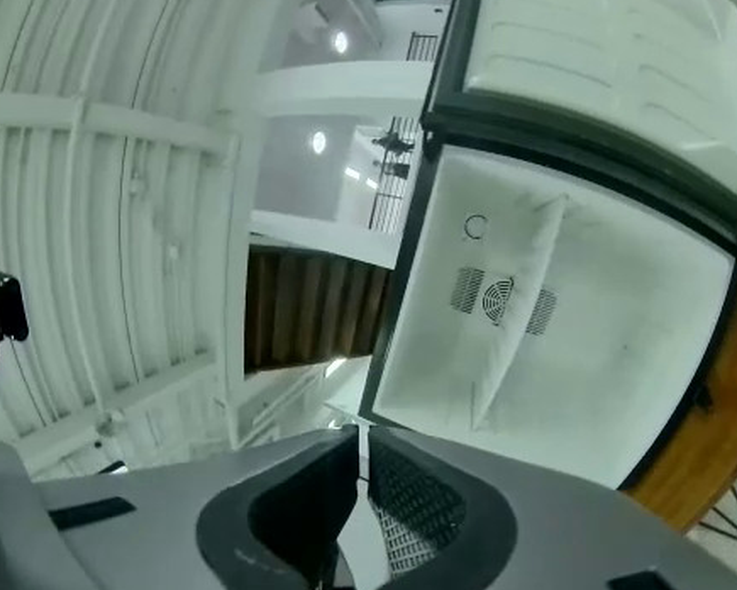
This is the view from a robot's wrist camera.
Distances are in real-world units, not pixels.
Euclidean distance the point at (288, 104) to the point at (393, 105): 0.67 m
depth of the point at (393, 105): 1.12 m
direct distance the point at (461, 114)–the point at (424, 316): 0.37 m
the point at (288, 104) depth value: 1.32 m
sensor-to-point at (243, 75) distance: 1.33 m
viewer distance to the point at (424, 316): 0.51 m
